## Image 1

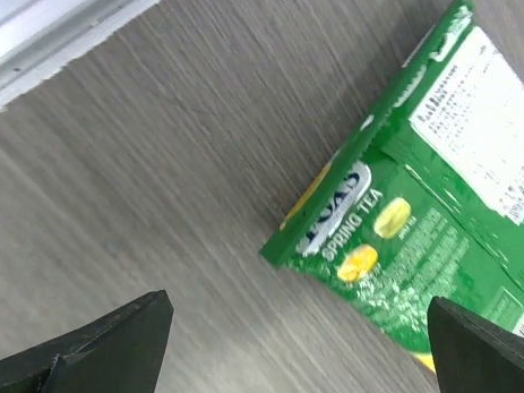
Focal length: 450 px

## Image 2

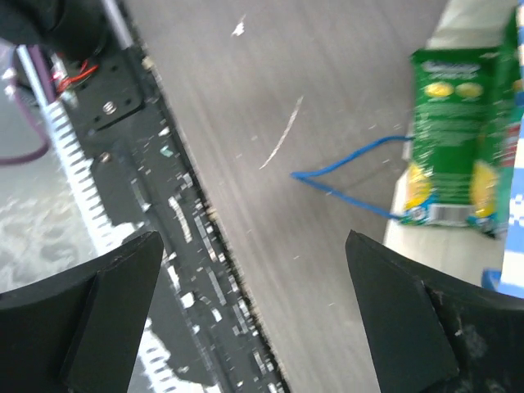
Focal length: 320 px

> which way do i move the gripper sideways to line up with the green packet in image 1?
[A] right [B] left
[A] right
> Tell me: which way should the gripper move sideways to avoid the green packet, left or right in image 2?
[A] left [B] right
[A] left
